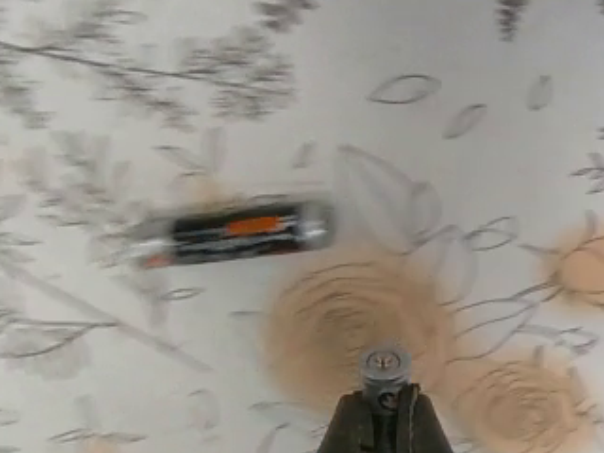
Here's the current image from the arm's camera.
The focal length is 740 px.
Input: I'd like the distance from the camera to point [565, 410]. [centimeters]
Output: roughly 16.2cm
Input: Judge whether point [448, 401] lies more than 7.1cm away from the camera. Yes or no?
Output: yes
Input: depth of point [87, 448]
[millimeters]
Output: roughly 193mm
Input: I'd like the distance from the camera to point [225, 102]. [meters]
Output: roughly 0.155m
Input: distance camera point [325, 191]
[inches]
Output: roughly 6.2in
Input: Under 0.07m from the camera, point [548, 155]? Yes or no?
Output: no
